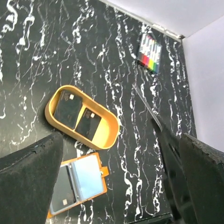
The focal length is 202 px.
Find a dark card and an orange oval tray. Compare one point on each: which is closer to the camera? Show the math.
Dark card: at (62, 191), depth: about 44.0 cm
Orange oval tray: at (111, 133), depth: about 55.1 cm
Comparison: 44.0 < 55.1
Closer: dark card
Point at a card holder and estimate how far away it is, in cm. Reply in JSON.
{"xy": [88, 172], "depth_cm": 48.7}
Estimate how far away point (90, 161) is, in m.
0.497
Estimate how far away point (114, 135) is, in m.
0.539
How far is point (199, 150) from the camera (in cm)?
11.1
